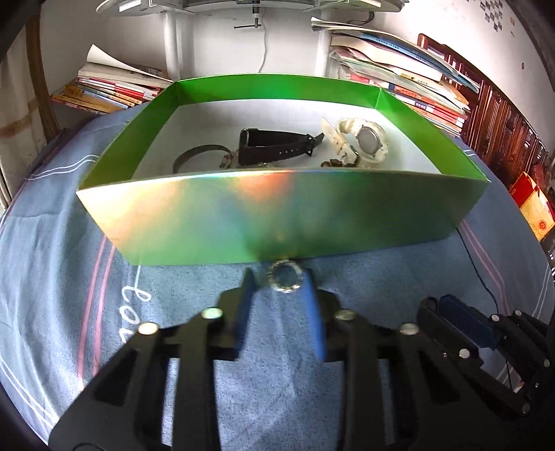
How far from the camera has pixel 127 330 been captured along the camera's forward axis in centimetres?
9.7

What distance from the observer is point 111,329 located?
9.5 centimetres

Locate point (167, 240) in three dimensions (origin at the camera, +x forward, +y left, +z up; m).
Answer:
(0.105, 0.059, -0.011)

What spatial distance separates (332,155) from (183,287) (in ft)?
0.64

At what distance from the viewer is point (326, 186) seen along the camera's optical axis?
0.291ft

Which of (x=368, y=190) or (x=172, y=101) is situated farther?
(x=172, y=101)

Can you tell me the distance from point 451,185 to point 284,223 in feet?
0.35

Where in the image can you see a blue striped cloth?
(62, 264)

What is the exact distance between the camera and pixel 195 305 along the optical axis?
116 mm

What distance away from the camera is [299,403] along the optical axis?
8.2cm

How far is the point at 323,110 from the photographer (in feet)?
0.83

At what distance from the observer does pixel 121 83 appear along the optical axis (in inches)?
10.84

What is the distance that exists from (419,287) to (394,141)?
187 millimetres

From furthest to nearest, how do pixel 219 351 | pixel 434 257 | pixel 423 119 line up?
pixel 423 119
pixel 434 257
pixel 219 351

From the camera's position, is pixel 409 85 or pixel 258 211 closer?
pixel 258 211

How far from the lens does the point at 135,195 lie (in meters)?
0.08

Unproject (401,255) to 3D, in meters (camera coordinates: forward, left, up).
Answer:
(0.146, -0.097, -0.028)

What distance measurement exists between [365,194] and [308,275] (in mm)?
53
